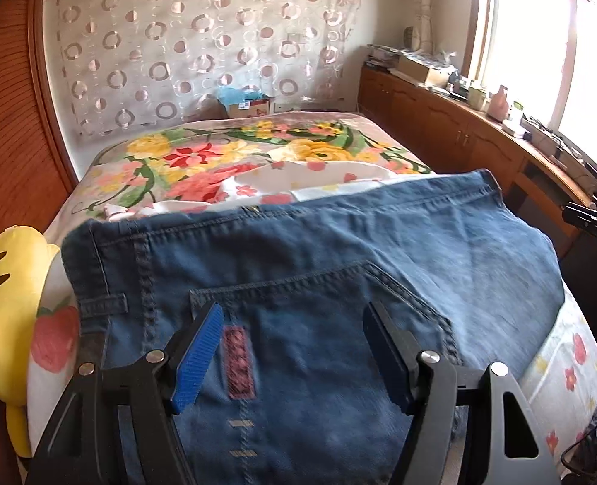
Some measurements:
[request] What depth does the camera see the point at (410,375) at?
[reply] about 6.5 centimetres
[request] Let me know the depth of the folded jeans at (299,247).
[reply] about 19.0 centimetres
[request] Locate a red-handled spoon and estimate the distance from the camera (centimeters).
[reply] not in view
